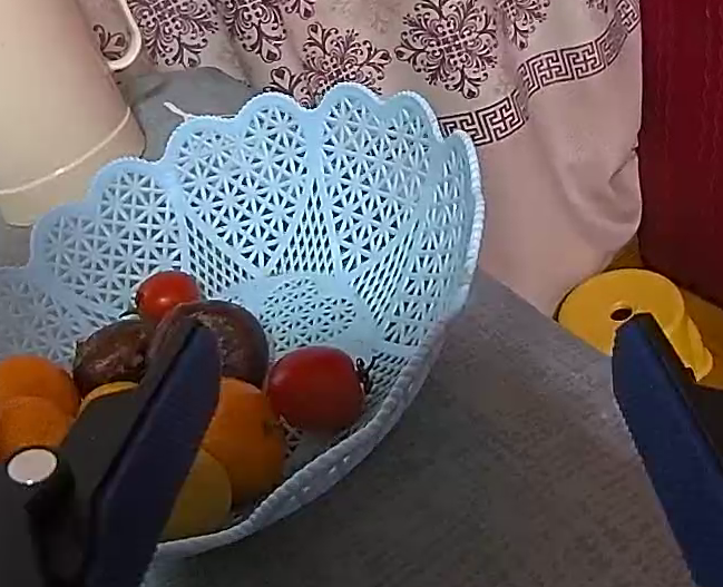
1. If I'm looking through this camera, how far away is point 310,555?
From the viewpoint of this photo, point 310,555 is 18.3 centimeters away.
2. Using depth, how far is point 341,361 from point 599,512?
The estimated distance from point 599,512 to point 341,361 is 9.0 centimeters.
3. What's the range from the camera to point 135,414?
The photo places point 135,414 at a depth of 9.1 centimeters.
